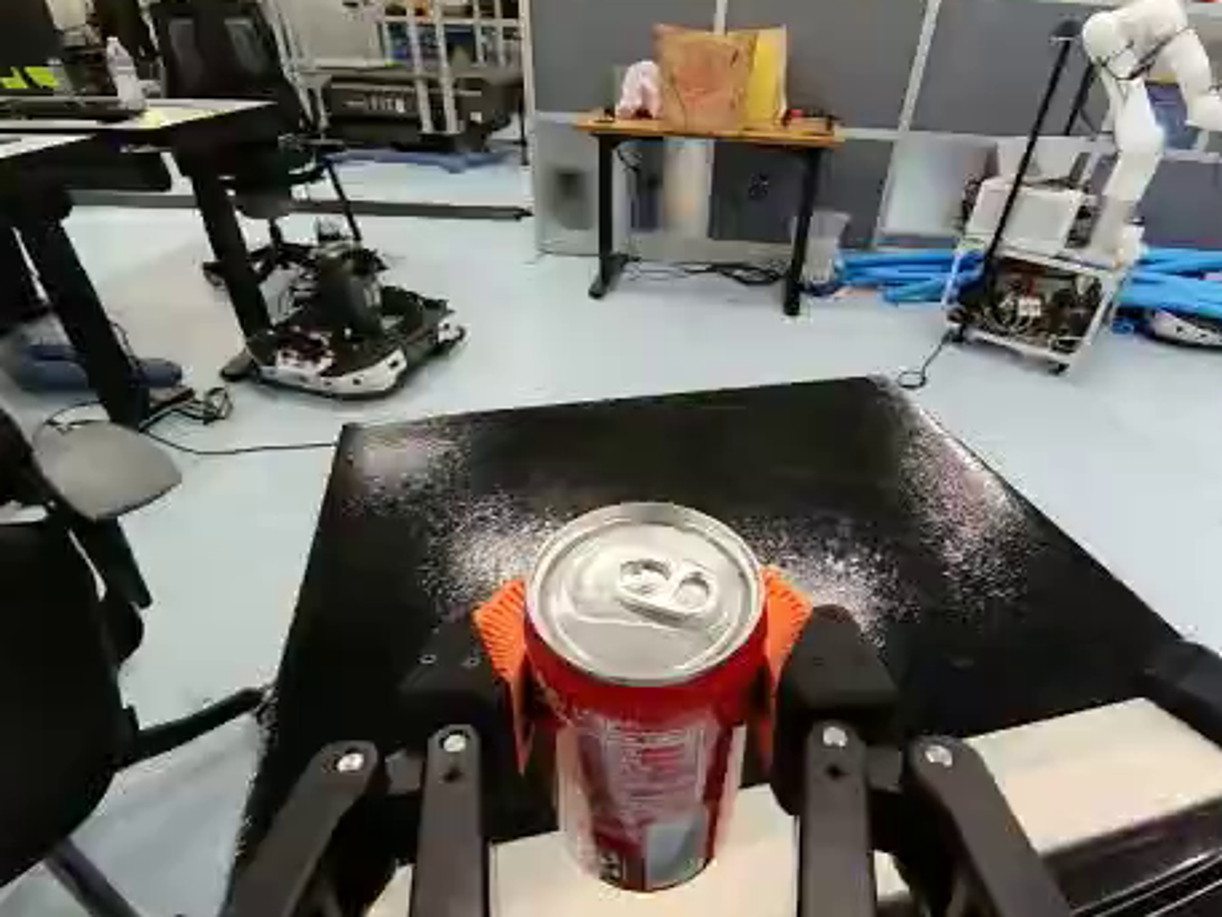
The span of the brown bag at pixel column 707, row 65 from edge to edge is 0.31 m.
distance from the can at pixel column 648, row 613 to the brown bag at pixel column 707, row 65 is roughly 2.62 m
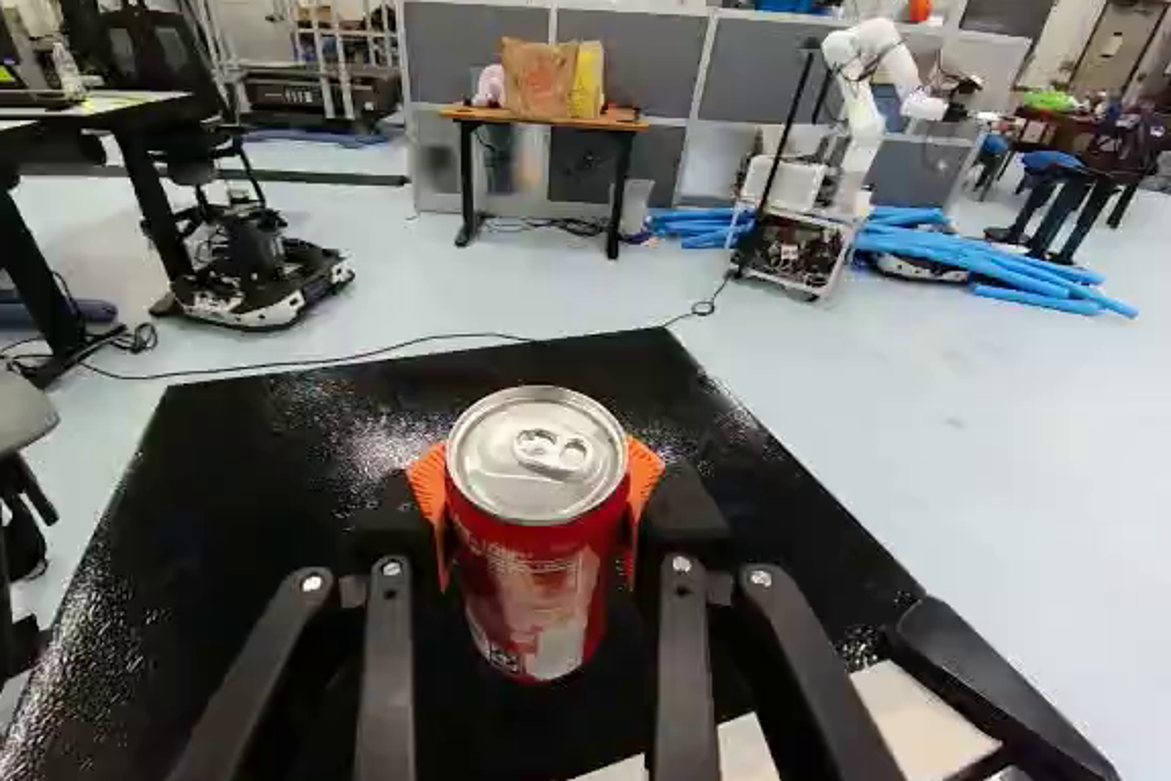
distance from the can at pixel column 539, row 449 to the brown bag at pixel column 539, row 70 is roughly 2.53 m
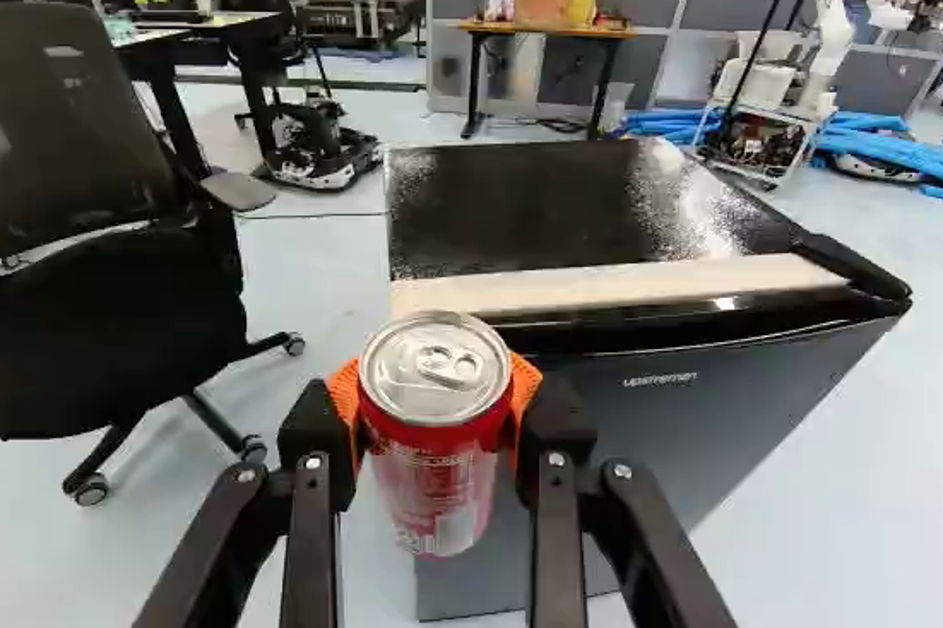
distance from the can at pixel column 437, row 367 to the pale strip at pixel column 637, row 284 is roughly 0.29 m
